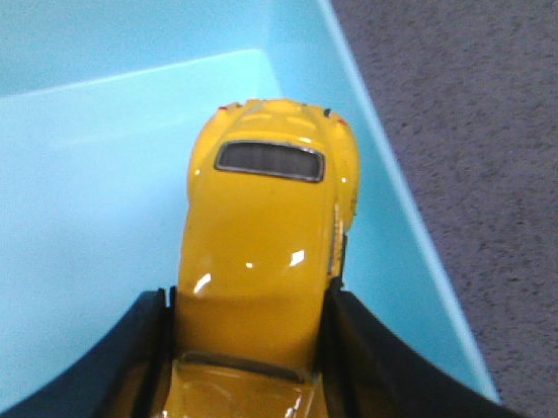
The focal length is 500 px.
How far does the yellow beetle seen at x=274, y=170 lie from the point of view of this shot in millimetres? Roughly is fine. 118mm or so.
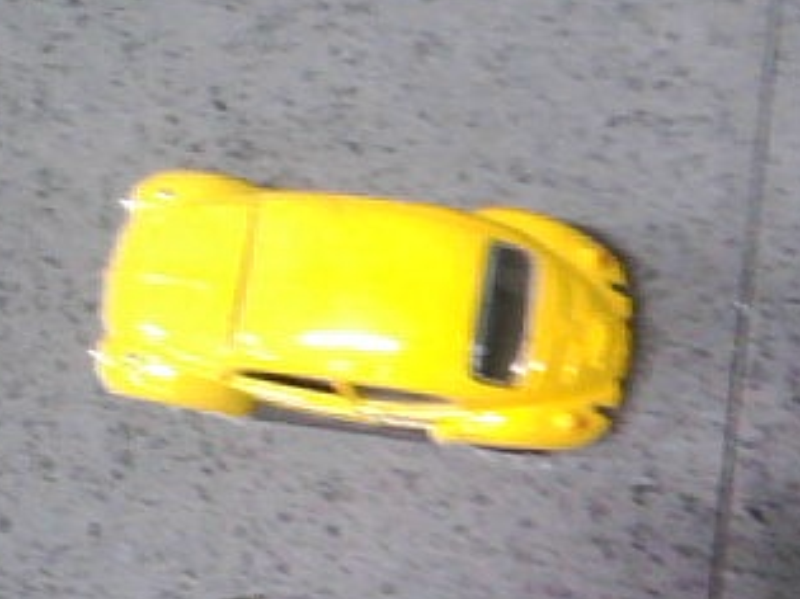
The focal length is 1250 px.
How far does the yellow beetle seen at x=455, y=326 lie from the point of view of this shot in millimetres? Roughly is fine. 225mm or so.
